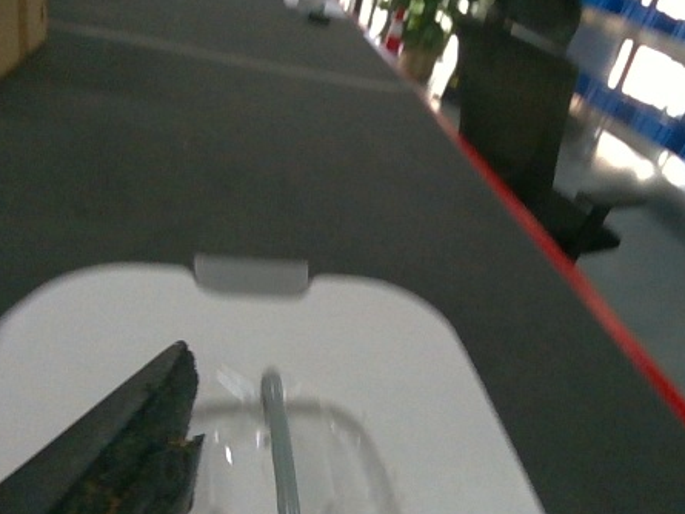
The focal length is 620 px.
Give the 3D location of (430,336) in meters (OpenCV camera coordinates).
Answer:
(0.050, 0.046, 0.357)

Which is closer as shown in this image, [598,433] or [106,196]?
[598,433]

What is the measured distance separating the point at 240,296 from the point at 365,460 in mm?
114

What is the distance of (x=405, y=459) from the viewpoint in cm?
28.7

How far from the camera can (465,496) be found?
0.909 feet

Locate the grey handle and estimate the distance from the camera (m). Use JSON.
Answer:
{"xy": [279, 479], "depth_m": 0.265}

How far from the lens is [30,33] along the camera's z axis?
1061mm

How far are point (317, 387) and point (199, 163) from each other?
0.651 metres

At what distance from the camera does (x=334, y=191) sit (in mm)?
934

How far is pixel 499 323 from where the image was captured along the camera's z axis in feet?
2.413

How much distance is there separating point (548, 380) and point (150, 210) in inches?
19.75

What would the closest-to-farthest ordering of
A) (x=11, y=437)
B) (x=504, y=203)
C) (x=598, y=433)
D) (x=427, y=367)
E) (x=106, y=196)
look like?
(x=11, y=437)
(x=427, y=367)
(x=598, y=433)
(x=106, y=196)
(x=504, y=203)

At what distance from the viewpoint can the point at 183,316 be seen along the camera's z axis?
0.322m

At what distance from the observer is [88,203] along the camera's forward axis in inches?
29.31

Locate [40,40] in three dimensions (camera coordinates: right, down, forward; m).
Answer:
(-0.523, -0.379, 1.124)

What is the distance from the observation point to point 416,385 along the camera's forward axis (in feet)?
1.065

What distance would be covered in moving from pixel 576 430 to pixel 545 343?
139 mm

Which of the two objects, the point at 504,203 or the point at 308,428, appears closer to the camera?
the point at 308,428
